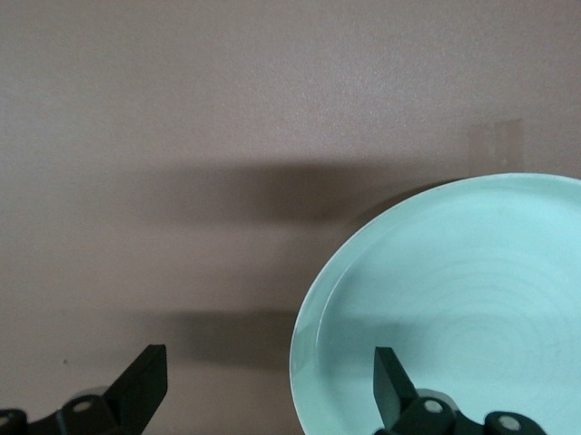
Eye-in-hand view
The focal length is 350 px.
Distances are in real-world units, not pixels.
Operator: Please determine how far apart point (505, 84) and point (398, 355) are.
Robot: roughly 5.4 in
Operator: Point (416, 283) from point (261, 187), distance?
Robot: roughly 3.5 in
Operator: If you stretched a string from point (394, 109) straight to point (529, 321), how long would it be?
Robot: roughly 4.8 in
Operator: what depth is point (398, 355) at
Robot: roughly 7.1 in
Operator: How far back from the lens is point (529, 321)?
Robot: roughly 6.7 in
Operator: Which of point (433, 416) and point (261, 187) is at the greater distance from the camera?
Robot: point (261, 187)
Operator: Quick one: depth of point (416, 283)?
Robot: roughly 6.8 in
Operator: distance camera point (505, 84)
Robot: roughly 5.9 in
